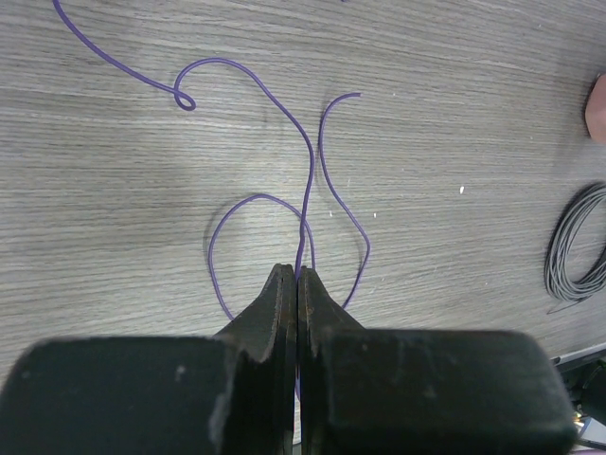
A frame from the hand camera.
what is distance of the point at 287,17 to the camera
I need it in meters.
About 0.193 meters.
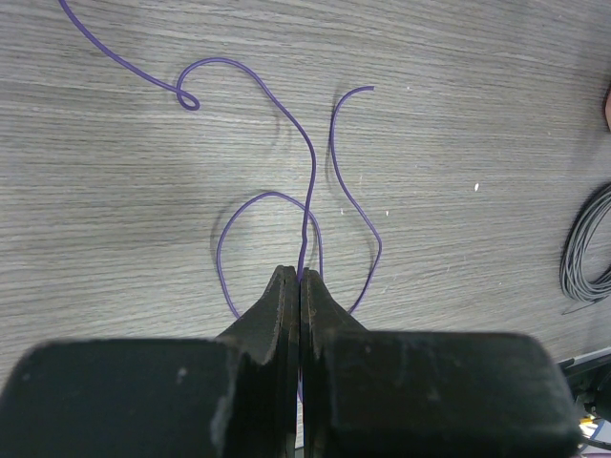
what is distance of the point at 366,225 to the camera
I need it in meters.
About 0.240 meters.
